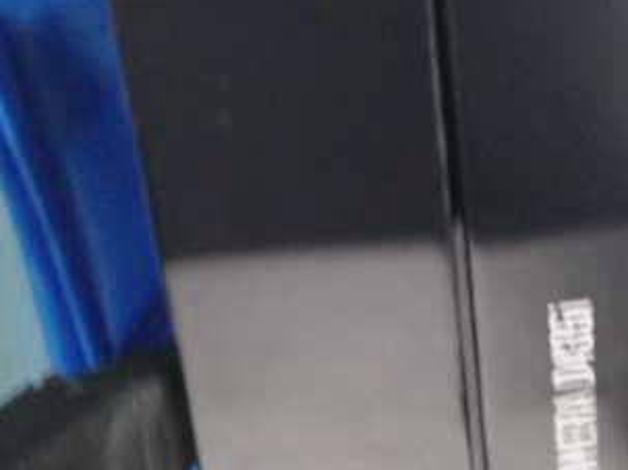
Which is the more faraway one, the black box seen at (413, 342) or the surface at (7, 110)?
The surface at (7, 110)
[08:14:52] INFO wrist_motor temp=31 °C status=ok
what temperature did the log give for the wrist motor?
the log gave the wrist motor temperature as 31 °c.
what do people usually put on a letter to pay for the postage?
a stamp
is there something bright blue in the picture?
yes, on the left
Estimate depth: the surface at (214, 410). [cm]
Around 14.0 centimetres
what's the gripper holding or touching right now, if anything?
i can't make out the gripper clearly here, so i can't tell if it's holding or touching anything.
Give the depth of the surface at (502, 280) relative to the camera. [cm]
Around 13.2 centimetres
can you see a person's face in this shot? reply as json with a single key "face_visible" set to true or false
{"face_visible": false}
